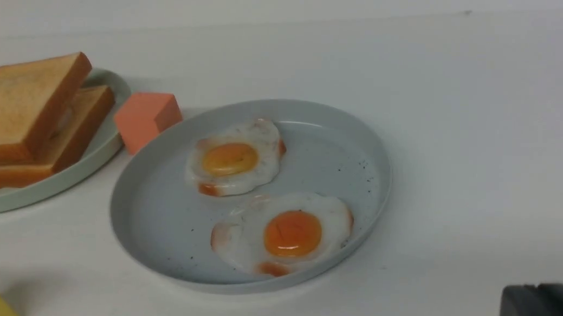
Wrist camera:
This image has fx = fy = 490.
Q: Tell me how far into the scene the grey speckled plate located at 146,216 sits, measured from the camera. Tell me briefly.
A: Around 0.333m.
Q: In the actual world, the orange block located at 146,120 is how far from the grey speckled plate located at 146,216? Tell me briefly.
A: Estimated: 0.078m.
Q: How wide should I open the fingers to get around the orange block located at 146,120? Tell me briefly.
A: Roughly 0.049m.
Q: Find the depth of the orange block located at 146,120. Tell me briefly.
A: Maybe 0.366m.
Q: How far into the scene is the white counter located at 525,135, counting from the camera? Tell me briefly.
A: 0.383m from the camera.
